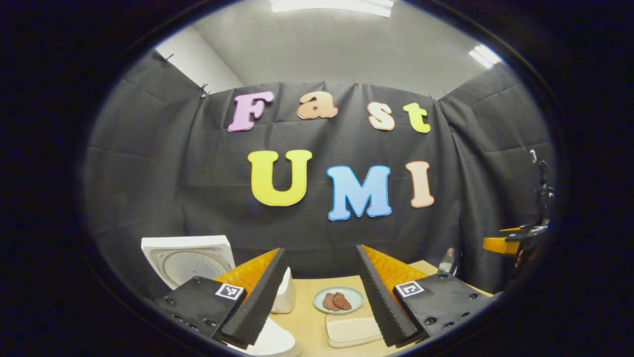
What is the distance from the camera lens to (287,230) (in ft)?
2.585

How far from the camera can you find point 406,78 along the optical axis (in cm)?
167.0

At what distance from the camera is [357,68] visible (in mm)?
1677

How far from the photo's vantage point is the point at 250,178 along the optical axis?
2.657ft

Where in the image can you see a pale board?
(353, 329)

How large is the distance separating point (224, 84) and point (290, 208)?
6.711ft

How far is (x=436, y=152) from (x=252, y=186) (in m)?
1.164

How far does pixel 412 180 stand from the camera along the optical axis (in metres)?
0.825

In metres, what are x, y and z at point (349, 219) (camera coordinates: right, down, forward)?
(0.167, 0.238, 0.806)

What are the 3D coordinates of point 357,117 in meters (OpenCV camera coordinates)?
(0.242, -0.434, 0.884)

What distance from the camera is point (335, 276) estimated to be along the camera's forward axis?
0.765 m

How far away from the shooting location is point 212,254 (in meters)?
0.298

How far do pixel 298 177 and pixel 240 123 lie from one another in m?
0.552

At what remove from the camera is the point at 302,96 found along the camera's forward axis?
0.908 metres

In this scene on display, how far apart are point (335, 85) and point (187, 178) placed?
4.007 ft
